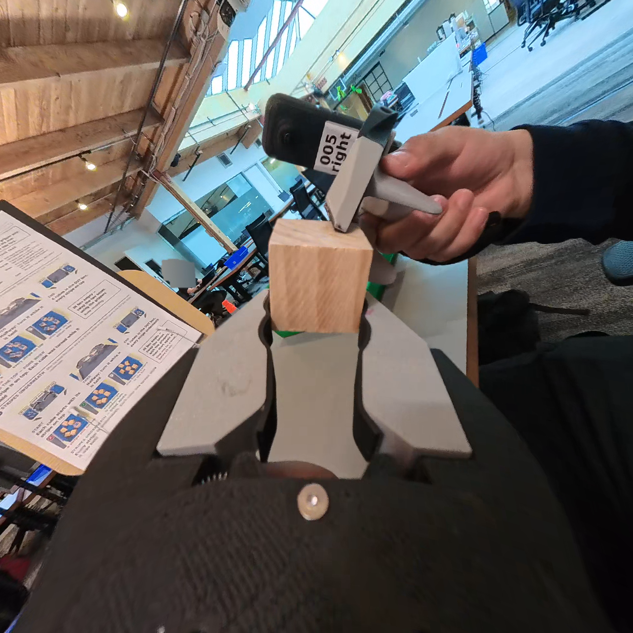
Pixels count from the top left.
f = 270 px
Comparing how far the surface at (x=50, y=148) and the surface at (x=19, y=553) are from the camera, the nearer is the surface at (x=19, y=553).
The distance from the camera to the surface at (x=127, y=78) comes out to 372.3 cm.
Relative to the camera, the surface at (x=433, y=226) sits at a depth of 19.0 cm.
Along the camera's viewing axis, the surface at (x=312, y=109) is 20.8 cm out.
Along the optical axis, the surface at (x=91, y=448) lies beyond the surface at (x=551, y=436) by 8.4 cm.
